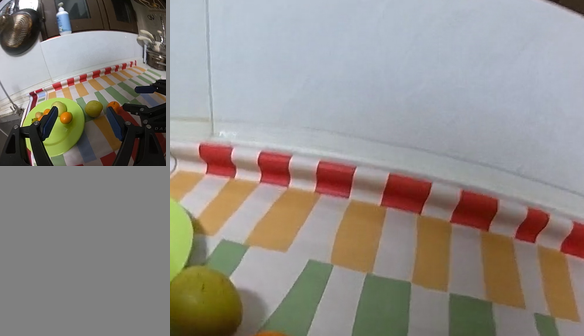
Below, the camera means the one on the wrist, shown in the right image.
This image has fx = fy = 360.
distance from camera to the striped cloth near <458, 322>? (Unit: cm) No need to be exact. 25 cm
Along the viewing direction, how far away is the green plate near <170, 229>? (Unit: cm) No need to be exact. 26 cm
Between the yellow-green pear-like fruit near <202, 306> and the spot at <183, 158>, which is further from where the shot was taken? The spot at <183, 158>
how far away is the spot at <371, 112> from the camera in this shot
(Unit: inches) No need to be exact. 14 in
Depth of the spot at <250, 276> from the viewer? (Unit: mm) 249 mm
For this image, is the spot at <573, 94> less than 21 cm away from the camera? No
